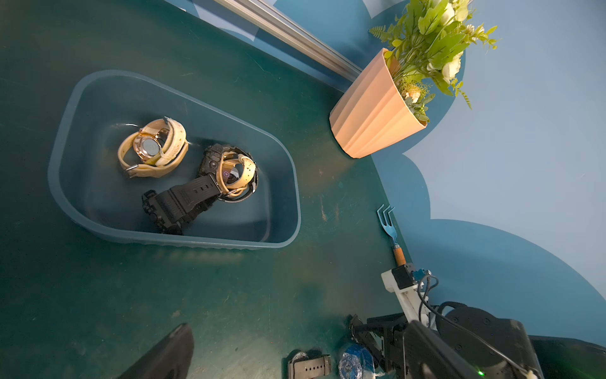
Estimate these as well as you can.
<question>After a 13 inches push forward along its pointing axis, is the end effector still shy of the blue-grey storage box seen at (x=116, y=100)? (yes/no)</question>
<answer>No</answer>
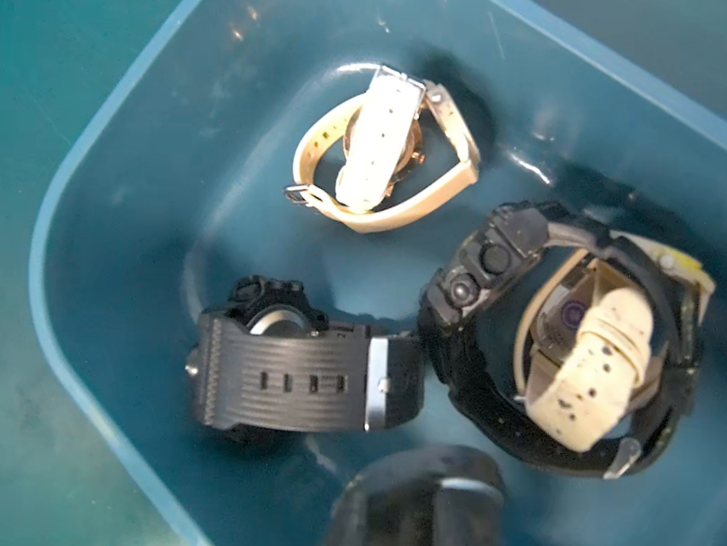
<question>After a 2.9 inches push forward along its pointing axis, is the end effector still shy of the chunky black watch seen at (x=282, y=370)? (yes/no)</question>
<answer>No</answer>
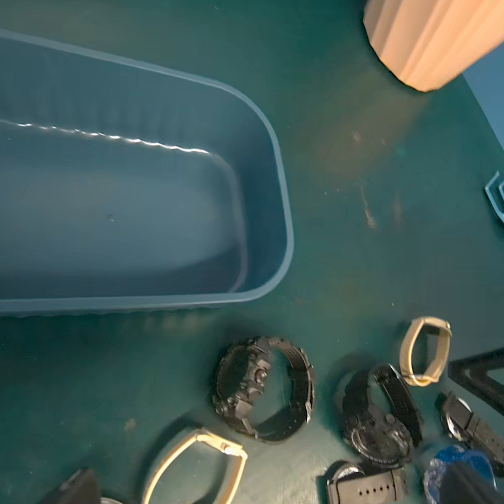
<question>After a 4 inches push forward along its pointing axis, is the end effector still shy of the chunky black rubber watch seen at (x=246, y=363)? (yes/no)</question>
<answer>Yes</answer>
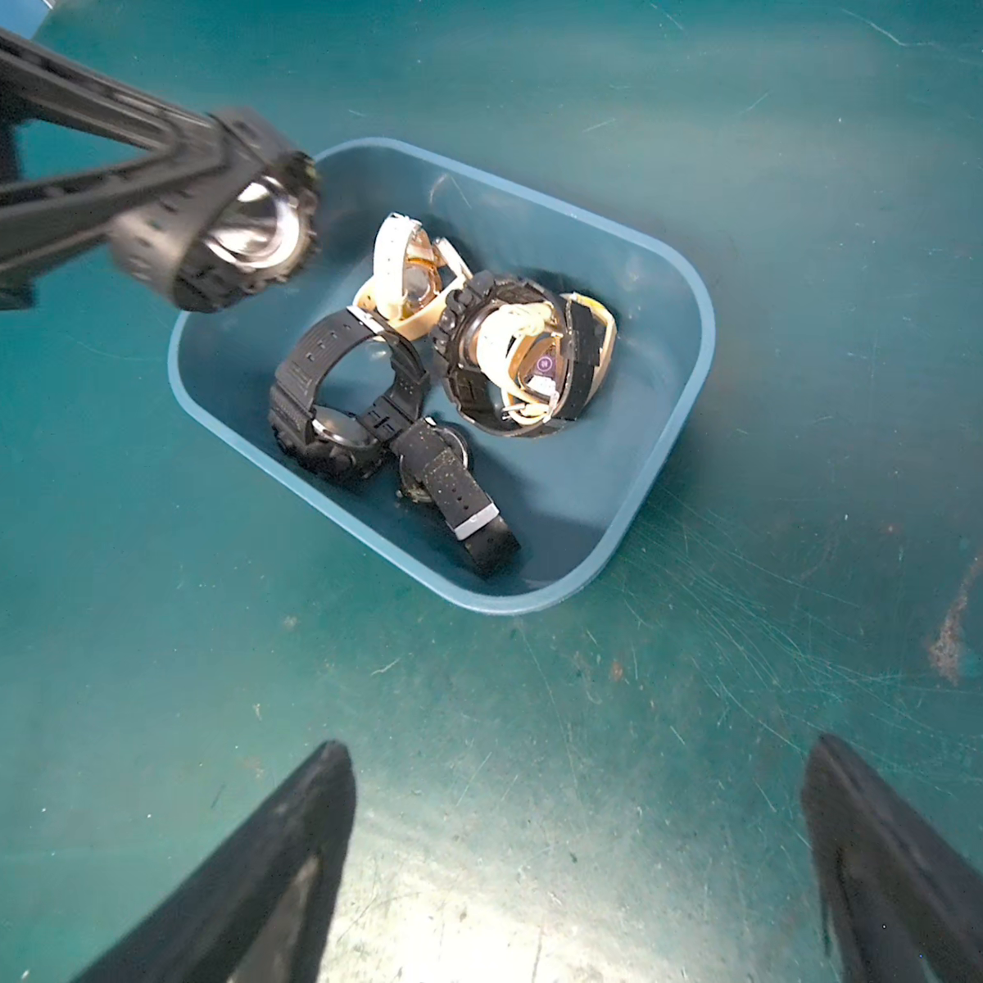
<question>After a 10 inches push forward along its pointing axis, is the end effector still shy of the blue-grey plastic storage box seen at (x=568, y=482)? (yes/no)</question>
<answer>No</answer>
